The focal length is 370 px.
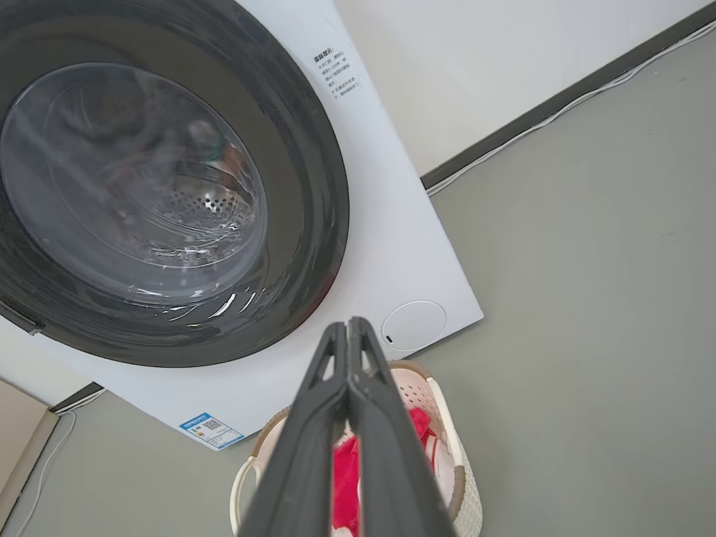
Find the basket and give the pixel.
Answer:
(455,456)

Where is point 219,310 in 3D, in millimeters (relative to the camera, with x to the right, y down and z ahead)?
(-207, 63, 535)

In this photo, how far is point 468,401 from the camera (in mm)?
586

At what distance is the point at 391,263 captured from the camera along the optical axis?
23.04 inches

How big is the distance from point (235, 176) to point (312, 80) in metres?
0.157

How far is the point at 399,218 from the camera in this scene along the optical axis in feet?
1.790

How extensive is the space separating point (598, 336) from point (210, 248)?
0.600 metres

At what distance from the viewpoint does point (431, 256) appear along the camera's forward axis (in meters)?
0.596

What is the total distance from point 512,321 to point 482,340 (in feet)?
0.201

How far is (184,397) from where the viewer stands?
25.98 inches

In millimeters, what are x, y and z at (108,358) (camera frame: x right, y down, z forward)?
(-394, 141, 548)

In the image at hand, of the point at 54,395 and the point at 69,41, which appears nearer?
the point at 69,41

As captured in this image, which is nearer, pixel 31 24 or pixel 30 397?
pixel 31 24

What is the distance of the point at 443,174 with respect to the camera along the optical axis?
1.161 metres

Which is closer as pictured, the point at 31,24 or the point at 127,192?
the point at 31,24

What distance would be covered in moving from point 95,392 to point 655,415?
5.776 ft

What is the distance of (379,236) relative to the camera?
55.5cm

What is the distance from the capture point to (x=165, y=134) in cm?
45.2
